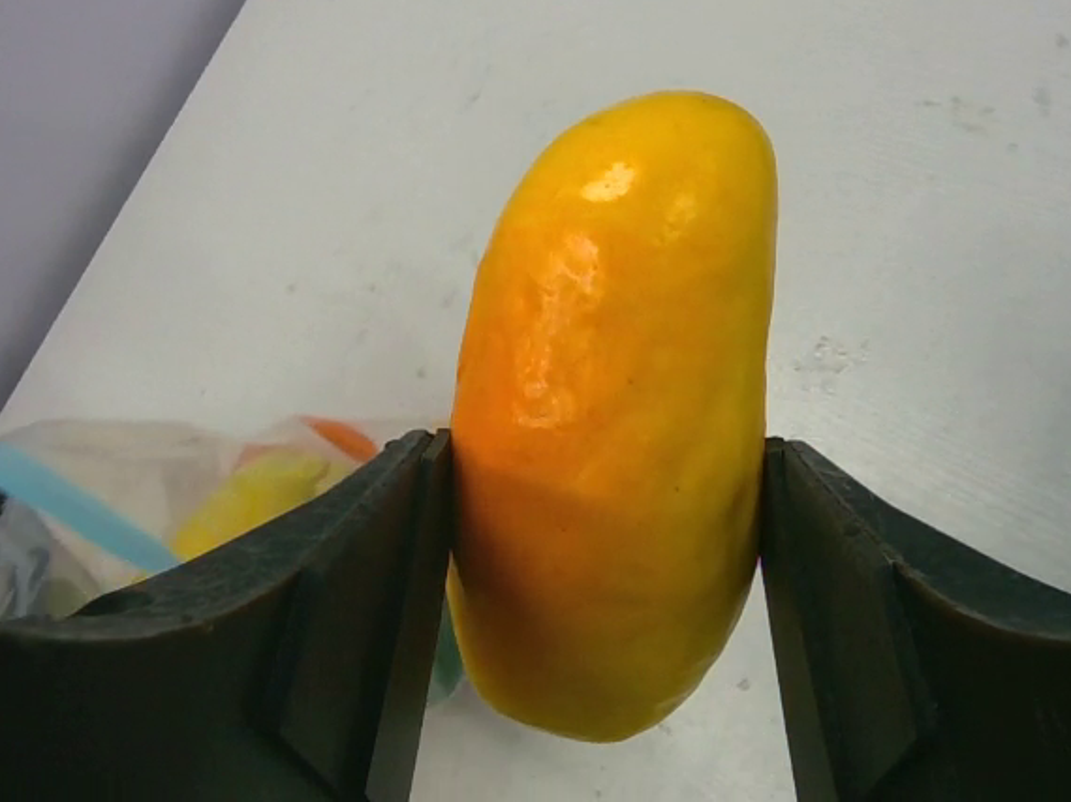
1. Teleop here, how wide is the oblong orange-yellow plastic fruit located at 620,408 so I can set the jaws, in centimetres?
5.0
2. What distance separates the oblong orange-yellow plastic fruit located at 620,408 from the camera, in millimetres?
120
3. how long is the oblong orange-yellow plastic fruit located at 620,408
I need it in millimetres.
107
